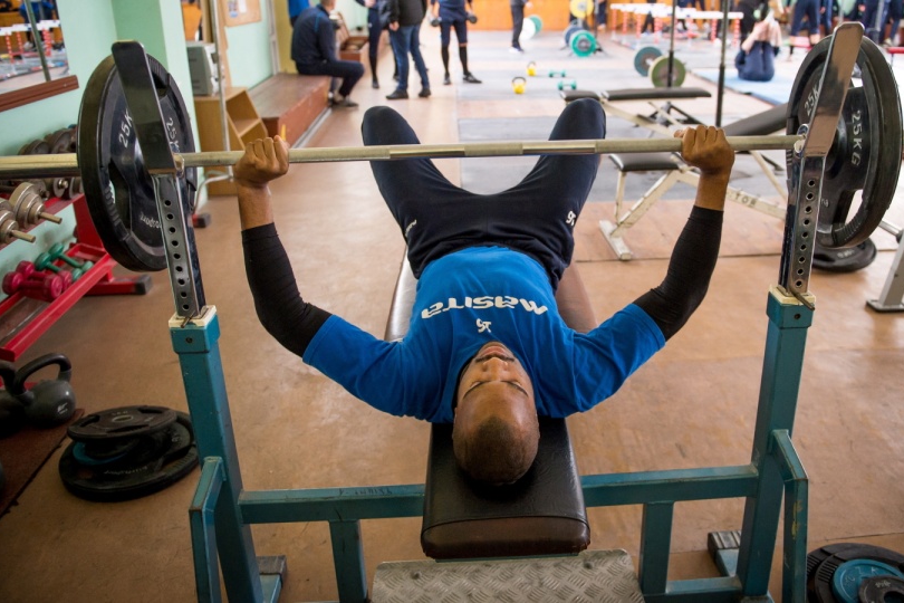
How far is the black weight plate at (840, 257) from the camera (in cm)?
320.9
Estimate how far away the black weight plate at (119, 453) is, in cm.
194.9
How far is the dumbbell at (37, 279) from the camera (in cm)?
254.1
